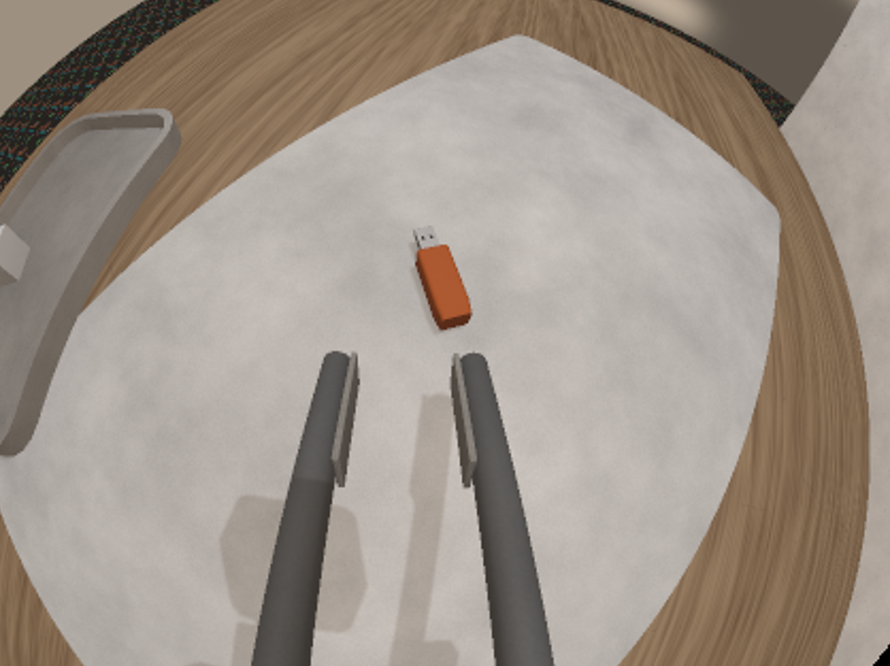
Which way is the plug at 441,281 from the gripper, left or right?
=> right
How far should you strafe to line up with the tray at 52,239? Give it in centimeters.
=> left 22.3
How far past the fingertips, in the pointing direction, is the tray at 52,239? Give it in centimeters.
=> 7.0
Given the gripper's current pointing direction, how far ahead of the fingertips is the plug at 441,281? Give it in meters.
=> 0.041
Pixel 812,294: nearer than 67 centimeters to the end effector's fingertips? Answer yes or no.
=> Yes.
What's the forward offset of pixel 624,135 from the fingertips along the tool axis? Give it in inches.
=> 6.2
